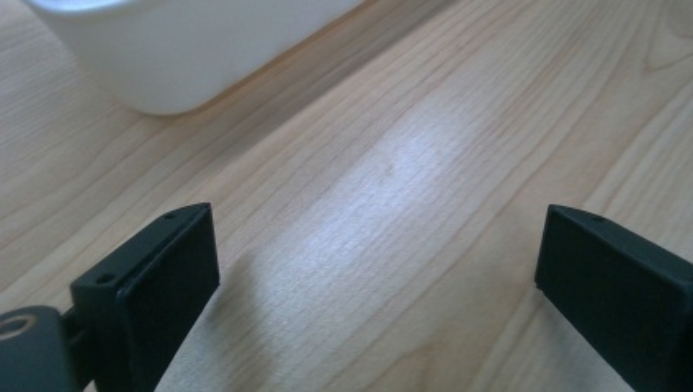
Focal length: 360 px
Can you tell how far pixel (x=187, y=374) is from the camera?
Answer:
Roughly 95mm
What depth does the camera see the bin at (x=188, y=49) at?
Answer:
Roughly 109mm
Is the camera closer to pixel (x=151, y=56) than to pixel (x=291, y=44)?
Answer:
Yes
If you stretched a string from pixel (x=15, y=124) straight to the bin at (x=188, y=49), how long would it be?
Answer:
Roughly 89mm
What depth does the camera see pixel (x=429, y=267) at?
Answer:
Roughly 106mm
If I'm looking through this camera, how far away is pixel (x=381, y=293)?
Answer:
Roughly 103mm
